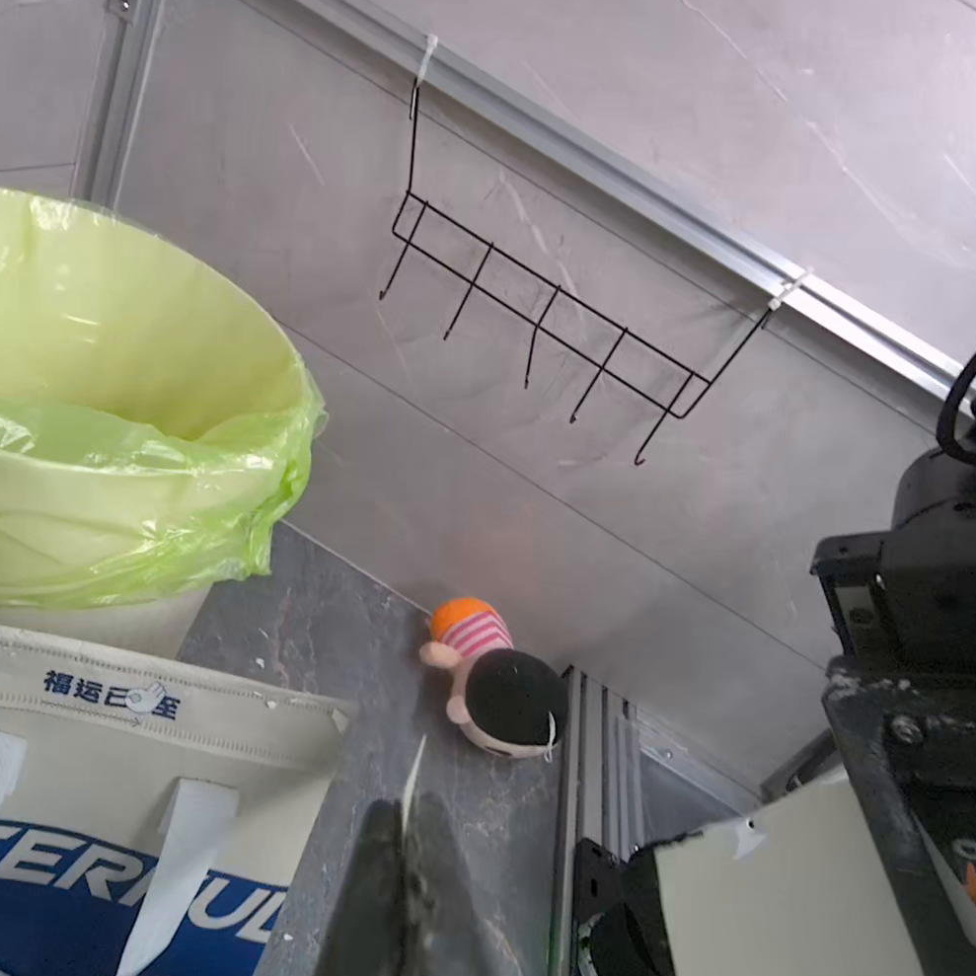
Input: Is the plush toy at pixel (508, 693)'s width bigger than 5 centimeters? Return JSON.
Output: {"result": true}
Input: I'd like the real length of the plush toy at pixel (508, 693), please. Answer in centimetres. Return JSON.
Output: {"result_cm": 17}
Input: Can you estimate how far the green bag at pixel (22, 409) is from the blue-and-white bag at pixel (54, 799) (centimetres)? Return JSON.
Output: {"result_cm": 15}
Input: What depth does the camera see the plush toy at pixel (508, 693) at (centimetres)? Return JSON.
Output: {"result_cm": 64}
